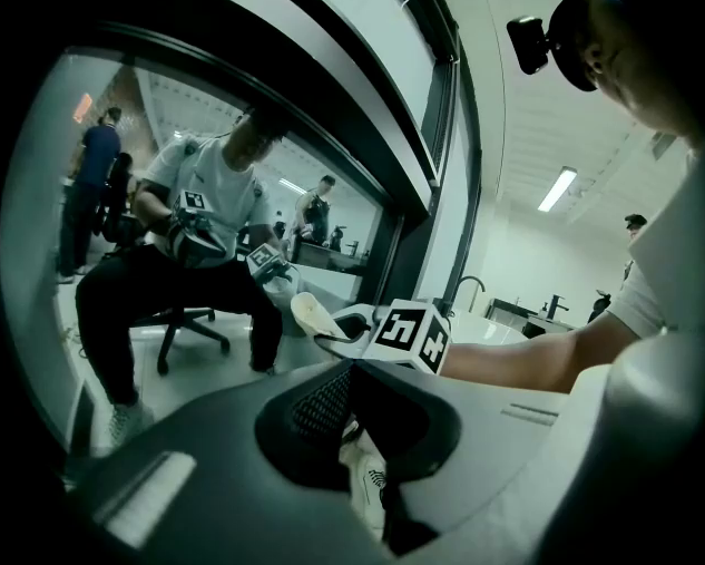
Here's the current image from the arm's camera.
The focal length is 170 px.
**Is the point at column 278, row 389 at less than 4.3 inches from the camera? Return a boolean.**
true

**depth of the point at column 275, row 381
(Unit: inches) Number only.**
2.8

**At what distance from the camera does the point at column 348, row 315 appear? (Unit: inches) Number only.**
11.1

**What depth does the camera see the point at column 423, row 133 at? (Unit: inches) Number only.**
16.6

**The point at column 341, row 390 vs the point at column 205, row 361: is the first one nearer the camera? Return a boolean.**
true

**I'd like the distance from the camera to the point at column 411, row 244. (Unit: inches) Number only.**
19.5

